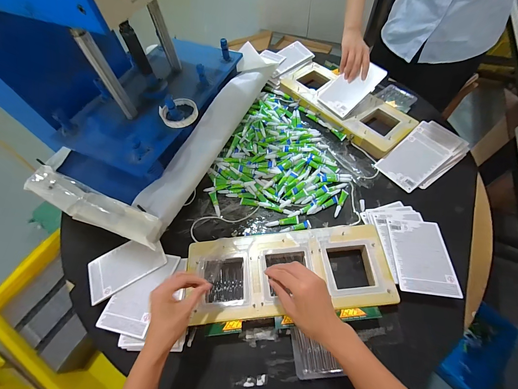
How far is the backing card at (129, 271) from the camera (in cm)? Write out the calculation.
Endpoints: (89, 286), (161, 244)
Actual size: about 19.4 cm
Size in the image = sqrt((161 - 89)^2 + (286 - 244)^2) = 83 px
Focal length: about 240 px
Distance = focal length * actual size / size in the image = 240 * 19.4 / 83 = 56.1 cm
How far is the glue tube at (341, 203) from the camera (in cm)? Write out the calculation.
Endpoints: (346, 191), (333, 217)
Actual size: about 7.4 cm
Size in the image = sqrt((346 - 333)^2 + (217 - 191)^2) = 29 px
Distance = focal length * actual size / size in the image = 240 * 7.4 / 29 = 61.2 cm
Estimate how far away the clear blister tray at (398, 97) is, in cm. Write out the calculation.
Endpoints: (378, 92), (410, 109)
Actual size: about 11.7 cm
Size in the image = sqrt((410 - 378)^2 + (109 - 92)^2) = 36 px
Distance = focal length * actual size / size in the image = 240 * 11.7 / 36 = 78.0 cm
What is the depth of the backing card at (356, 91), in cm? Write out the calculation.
Endpoints: (328, 108), (374, 64)
Actual size: about 19.4 cm
Size in the image = sqrt((374 - 328)^2 + (108 - 64)^2) = 64 px
Distance = focal length * actual size / size in the image = 240 * 19.4 / 64 = 72.8 cm
